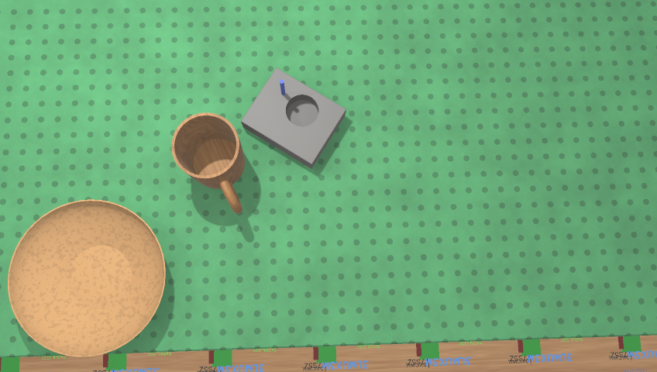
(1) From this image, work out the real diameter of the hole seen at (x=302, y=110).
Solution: Approx. 1.5in
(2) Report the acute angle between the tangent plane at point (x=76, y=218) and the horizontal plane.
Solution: Approx. 40 deg
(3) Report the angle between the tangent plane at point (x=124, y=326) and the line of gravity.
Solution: Approx. 52 deg
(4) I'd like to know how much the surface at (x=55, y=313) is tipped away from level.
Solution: Approx. 34 deg
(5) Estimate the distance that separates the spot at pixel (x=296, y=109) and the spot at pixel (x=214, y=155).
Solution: Approx. 4.5in
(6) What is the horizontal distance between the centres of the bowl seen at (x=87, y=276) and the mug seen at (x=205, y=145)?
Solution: Approx. 7.5in
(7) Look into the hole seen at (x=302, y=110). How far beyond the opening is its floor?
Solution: Approx. 0.8in
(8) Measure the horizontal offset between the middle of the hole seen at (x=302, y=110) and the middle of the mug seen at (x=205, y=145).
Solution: Approx. 4.6in
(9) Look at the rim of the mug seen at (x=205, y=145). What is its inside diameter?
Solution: Approx. 2.6in
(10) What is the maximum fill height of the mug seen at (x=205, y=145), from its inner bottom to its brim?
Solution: Approx. 3.5in
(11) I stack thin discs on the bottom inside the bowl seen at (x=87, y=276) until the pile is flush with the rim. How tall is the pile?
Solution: Approx. 1.6in
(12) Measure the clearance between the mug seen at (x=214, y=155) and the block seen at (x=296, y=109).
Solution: Approx. 0.7in
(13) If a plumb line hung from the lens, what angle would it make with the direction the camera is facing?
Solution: Approx. 9 deg
